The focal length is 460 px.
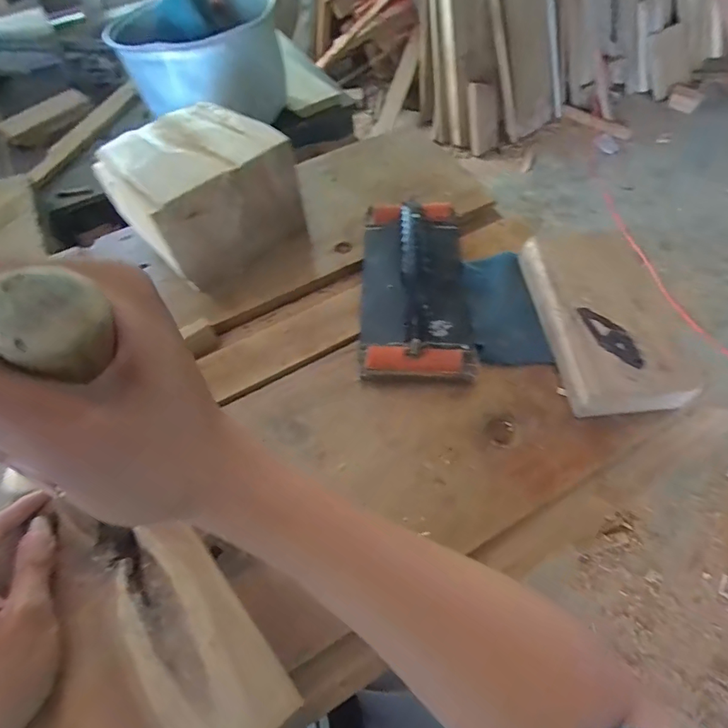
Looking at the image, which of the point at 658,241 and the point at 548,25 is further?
the point at 548,25

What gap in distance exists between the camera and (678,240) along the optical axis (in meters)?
1.739

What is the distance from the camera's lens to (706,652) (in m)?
1.049

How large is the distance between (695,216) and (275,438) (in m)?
2.106

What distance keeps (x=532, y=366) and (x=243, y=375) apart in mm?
257

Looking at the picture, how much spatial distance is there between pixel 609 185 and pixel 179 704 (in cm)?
226.3

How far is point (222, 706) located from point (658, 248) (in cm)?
200.3

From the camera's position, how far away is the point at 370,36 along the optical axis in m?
2.245

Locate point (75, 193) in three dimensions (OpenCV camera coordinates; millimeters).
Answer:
(-466, -276, 737)

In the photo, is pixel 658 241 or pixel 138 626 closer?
pixel 138 626

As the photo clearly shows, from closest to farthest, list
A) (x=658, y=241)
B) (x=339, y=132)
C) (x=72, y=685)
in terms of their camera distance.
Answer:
(x=72, y=685) < (x=339, y=132) < (x=658, y=241)

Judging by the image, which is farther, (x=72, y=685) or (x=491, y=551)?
(x=491, y=551)

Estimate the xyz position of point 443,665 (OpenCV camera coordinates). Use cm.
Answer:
(5.2, 19.6, 29.8)

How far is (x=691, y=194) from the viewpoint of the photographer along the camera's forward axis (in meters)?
1.861

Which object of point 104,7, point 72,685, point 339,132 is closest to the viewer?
point 72,685

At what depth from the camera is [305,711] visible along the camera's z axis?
0.294 metres

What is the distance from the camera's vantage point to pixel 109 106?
0.796 meters

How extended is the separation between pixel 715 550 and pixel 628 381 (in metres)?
1.099

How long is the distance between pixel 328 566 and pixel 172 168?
1.204 feet

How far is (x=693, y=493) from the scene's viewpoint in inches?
48.18

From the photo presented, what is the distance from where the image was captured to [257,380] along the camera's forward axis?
0.412 meters

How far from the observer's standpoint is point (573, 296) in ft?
1.288

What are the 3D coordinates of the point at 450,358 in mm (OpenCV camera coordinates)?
(73, -5, 386)
